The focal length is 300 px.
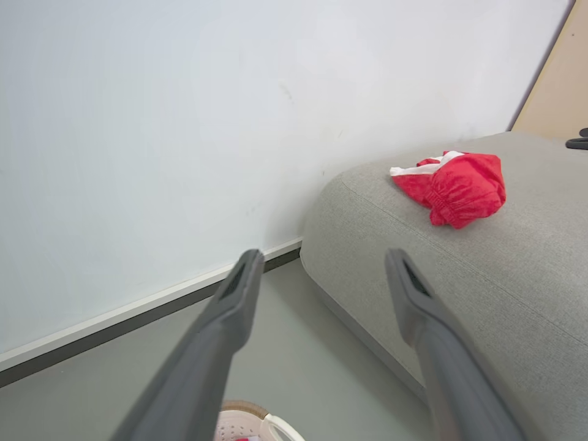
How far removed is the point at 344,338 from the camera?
0.639 m

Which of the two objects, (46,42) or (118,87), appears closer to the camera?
(46,42)

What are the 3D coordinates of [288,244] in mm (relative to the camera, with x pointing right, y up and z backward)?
(-16, -63, -790)

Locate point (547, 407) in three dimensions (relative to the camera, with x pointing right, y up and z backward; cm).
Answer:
(31.2, -23.3, -34.0)

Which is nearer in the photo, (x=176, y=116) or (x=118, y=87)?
(x=118, y=87)

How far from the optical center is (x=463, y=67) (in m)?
0.866

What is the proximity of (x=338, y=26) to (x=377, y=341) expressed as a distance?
58.1 centimetres

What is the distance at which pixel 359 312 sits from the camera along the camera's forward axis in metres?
0.557

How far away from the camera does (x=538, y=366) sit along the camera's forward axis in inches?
13.55

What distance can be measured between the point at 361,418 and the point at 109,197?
543mm

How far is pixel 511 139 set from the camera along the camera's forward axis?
0.835 meters

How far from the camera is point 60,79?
1.106 ft

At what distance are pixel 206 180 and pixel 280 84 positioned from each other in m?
0.214

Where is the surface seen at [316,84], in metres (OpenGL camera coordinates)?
(0.042, 0.264, -0.571)

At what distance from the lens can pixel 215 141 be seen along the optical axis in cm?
50.2

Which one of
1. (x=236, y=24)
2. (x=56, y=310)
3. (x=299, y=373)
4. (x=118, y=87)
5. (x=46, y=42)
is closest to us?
(x=46, y=42)

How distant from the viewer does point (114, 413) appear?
48.1 cm

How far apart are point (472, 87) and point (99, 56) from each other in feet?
3.518

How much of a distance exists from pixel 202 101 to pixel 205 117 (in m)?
0.026

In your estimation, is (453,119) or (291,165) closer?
(291,165)

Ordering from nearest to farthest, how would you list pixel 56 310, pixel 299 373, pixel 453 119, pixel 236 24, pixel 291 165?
1. pixel 236 24
2. pixel 56 310
3. pixel 299 373
4. pixel 291 165
5. pixel 453 119

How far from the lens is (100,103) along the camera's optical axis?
374 millimetres

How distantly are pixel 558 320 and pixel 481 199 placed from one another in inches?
6.86
